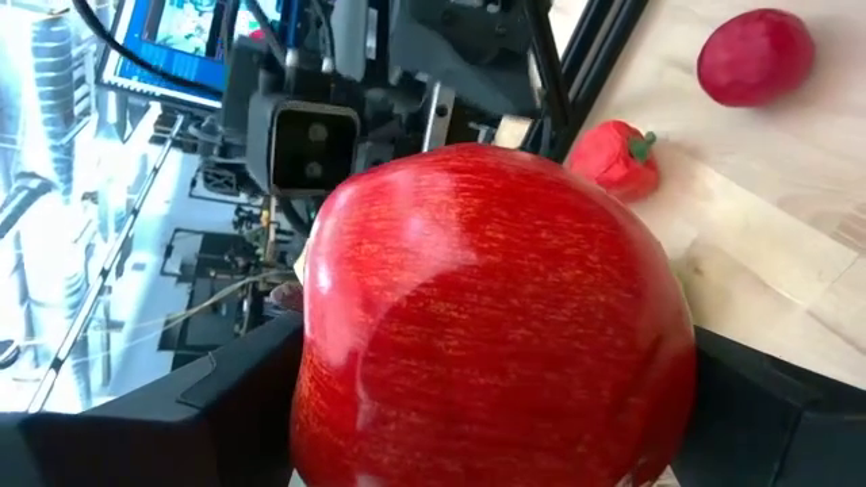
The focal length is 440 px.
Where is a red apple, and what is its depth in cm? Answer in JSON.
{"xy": [497, 369], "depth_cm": 6.3}
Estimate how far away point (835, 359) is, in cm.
27.1
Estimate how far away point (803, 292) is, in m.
0.291
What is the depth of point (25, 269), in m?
3.645
